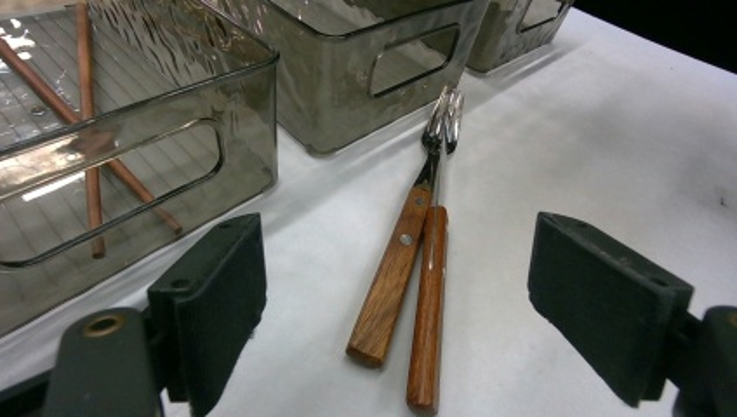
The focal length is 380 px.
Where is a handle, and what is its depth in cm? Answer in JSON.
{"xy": [369, 341], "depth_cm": 15.2}
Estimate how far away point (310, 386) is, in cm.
14.7
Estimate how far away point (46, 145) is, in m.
0.110
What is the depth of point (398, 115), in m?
0.263
